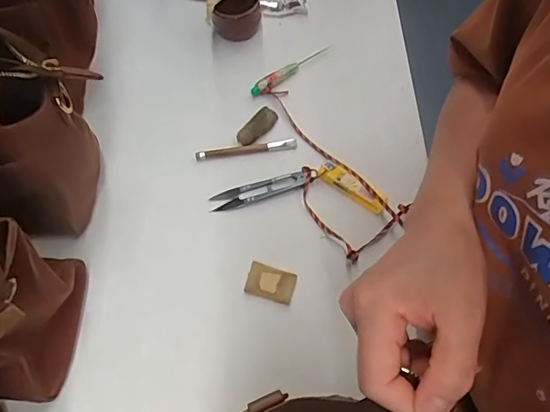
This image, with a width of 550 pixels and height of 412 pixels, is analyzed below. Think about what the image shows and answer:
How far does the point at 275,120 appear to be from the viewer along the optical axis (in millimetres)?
537

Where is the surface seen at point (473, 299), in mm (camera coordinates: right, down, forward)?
(101, 48, 232)

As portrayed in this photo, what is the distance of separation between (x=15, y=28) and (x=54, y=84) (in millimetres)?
156

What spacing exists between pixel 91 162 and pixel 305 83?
262 millimetres

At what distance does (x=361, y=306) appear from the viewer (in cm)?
23.8

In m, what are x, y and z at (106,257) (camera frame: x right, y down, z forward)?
(-0.179, 0.055, 0.512)

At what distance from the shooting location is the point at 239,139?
0.529m

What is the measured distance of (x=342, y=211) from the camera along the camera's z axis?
0.488 m

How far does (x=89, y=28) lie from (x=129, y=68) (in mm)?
72

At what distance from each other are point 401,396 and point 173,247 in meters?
0.336

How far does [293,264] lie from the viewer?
474 millimetres

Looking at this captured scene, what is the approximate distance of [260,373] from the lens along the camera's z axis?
1.466ft

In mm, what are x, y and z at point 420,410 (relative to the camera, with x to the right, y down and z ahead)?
(70, 99, 223)

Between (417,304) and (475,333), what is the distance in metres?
0.031

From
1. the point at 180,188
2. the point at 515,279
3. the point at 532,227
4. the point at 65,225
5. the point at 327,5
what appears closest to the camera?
the point at 532,227

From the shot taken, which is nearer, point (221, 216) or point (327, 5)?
point (221, 216)

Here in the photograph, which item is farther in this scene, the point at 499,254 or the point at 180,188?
the point at 180,188

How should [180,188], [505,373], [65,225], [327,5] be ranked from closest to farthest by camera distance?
[505,373] → [65,225] → [180,188] → [327,5]

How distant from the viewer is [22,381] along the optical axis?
1.286 ft

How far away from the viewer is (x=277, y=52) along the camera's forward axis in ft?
1.917

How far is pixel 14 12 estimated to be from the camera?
1.489ft

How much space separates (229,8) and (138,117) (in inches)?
6.57

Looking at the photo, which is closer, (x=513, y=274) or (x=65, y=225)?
(x=513, y=274)
